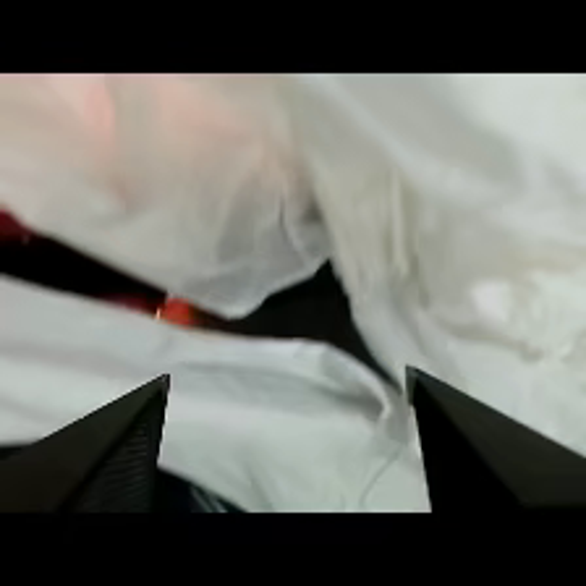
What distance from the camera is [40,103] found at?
257mm

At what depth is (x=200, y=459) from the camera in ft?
1.037

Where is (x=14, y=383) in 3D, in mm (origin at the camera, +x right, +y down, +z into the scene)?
(-110, 34, 267)

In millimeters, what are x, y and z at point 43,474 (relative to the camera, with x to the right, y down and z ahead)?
(-29, 22, 79)

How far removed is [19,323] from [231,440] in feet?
0.386

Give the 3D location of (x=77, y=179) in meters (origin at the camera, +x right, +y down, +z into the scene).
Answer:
(-0.084, -0.053, 0.267)

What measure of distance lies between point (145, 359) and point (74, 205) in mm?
77

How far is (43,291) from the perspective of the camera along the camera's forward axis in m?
0.272

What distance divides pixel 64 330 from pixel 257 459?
118 millimetres

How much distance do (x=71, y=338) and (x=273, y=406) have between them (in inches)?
4.22

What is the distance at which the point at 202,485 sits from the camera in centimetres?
31.9

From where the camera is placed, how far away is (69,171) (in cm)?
26.6

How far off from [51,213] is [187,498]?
15.5cm

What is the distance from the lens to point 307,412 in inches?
13.08

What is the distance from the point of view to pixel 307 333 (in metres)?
0.325

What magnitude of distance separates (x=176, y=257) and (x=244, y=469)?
4.60 inches

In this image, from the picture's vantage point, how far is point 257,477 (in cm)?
32.6

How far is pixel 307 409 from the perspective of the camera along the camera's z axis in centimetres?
33.2
